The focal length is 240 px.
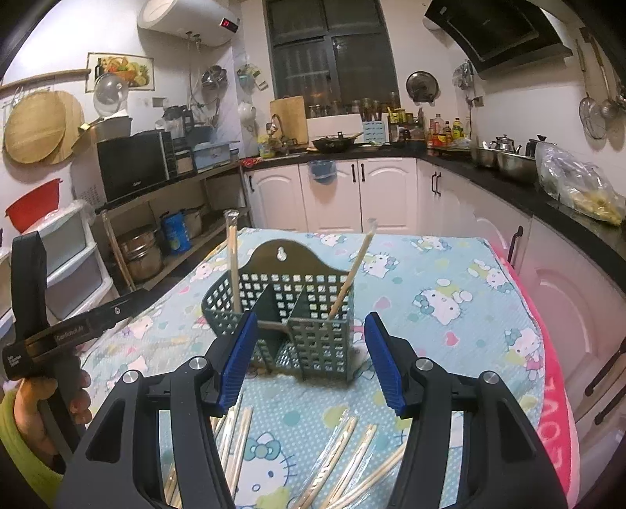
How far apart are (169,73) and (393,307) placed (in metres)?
1.989

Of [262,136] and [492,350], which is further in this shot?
[262,136]

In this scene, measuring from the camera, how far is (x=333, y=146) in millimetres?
1514

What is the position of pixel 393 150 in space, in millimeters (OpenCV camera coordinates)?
(556, -724, 1437)

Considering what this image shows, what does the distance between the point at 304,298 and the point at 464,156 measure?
3.576ft

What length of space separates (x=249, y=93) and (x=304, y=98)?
20.44 inches

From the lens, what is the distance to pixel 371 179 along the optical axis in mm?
1529

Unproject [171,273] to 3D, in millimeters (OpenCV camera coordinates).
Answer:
(-747, 82, 1135)

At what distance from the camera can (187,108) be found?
1032 millimetres

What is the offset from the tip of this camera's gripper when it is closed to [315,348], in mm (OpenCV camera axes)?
(3, 64, 124)

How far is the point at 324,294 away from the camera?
11.76 inches

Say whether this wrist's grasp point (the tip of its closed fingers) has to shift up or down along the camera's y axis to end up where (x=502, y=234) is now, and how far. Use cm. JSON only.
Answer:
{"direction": "up", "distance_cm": 9.9}

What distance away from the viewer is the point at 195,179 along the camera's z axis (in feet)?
3.828

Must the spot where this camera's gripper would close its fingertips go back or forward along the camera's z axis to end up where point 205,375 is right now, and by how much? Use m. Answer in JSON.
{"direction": "back", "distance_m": 0.061}

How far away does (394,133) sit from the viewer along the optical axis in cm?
173.6

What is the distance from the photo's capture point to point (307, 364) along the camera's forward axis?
27.5 centimetres

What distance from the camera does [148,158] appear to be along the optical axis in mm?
844

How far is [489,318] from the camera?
30.5 cm

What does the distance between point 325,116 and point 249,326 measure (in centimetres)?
218.5

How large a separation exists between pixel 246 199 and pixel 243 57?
1.429 m

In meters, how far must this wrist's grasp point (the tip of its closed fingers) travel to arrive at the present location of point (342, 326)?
0.107

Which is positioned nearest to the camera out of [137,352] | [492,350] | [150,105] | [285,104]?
[492,350]

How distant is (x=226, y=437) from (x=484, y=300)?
0.452 metres

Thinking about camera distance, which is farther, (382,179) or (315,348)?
(382,179)

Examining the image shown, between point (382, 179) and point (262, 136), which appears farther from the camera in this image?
point (262, 136)

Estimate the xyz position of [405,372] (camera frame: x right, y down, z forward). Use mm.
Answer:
(32, 40, 71)

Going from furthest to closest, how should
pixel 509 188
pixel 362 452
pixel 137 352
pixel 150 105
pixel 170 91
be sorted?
1. pixel 170 91
2. pixel 150 105
3. pixel 509 188
4. pixel 137 352
5. pixel 362 452
